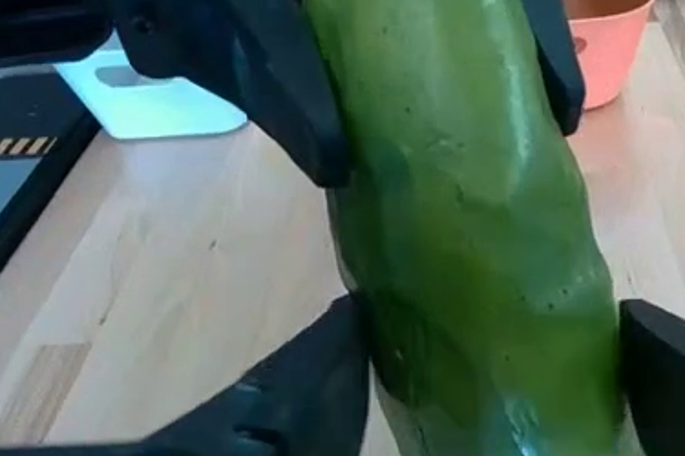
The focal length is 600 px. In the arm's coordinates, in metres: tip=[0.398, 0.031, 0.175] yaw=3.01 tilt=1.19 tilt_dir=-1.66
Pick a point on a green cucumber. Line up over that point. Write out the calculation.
Green cucumber: at (475, 269)
Going straight down, the gripper lands at: (490, 331)
Error right in the picture: about -0.002 m
Error up in the picture: about -0.005 m, after correcting for the viewing angle (in raw pixels, the point is above the landing spot)
Picture right, in the arm's axes = (cos(yaw), sin(yaw)) = (cos(3.01), sin(3.01)) = (-0.991, 0.131)
Picture up, in the arm's axes = (-sin(yaw), cos(yaw)) = (-0.131, -0.991)
Move = error right * picture right + error up * picture up = -0.002 * (-0.991, 0.131) + (-0.005) * (-0.131, -0.991) = (0.003, 0.005) m
New position = tip + move = (0.398, 0.031) + (0.003, 0.005) = (0.401, 0.036) m
Length of the move = sqrt(0.003^2 + 0.005^2) = 0.006 m
Already lined up (within 0.02 m)? 0.006 < 0.02, so yes
